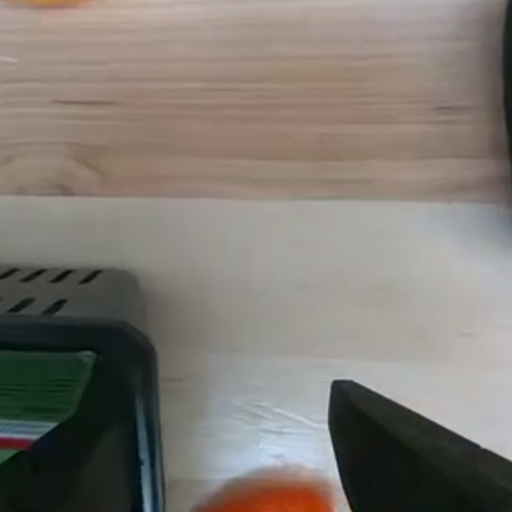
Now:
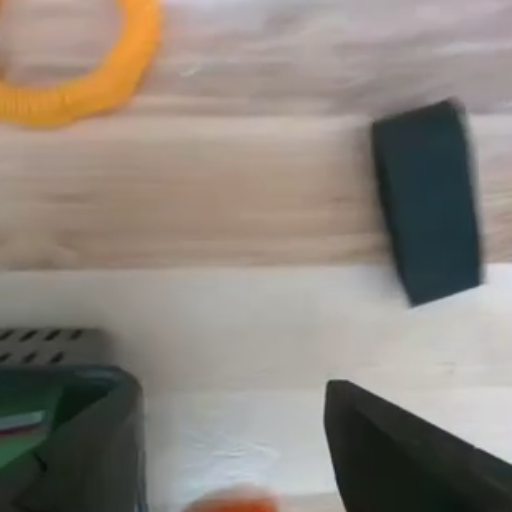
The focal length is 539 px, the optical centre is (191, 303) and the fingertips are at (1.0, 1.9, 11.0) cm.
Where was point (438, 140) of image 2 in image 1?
out of view
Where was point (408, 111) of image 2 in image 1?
out of view
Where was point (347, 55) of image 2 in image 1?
out of view
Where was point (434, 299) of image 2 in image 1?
out of view
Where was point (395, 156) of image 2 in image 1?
out of view
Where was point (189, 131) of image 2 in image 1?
[247, 6]
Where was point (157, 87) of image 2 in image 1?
out of view
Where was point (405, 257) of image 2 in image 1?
out of view
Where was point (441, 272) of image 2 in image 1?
out of view
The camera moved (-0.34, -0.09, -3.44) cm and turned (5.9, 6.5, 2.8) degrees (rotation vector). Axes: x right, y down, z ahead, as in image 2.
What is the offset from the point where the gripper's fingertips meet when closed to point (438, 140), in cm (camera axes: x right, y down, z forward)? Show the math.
Same point in image 1: out of view, so can't triangulate
Estimated depth ~ 13.5 cm
Right of the camera = (x - centre x) * depth / focal length = (438 - 191) * 13.5 / 539 = 6.2 cm
Down from the camera = (y - centre y) * depth / focal length = (140 - 303) * 13.5 / 539 = -4.1 cm
From the fingertips = (right, down, depth) - fingertips = (6.2, -4.1, 13.5) - (1.0, 1.9, 11.0) = (5.2, -6.0, 2.5) cm
If I closed now, would that point be between the fingertips? no
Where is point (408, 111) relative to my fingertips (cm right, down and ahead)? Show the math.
Same point in image 1: out of view, so can't triangulate
Estimated depth ~ 14.8 cm
Right of the camera = (x - centre x) * depth / focal length = (408 - 191) * 14.8 / 539 = 6.0 cm
Down from the camera = (y - centre y) * depth / focal length = (111 - 303) * 14.8 / 539 = -5.3 cm
From the fingertips = (right, down, depth) - fingertips = (6.0, -5.3, 14.8) - (1.0, 1.9, 11.0) = (5.0, -7.2, 3.8) cm
If I closed now, would that point be between the fingertips? no
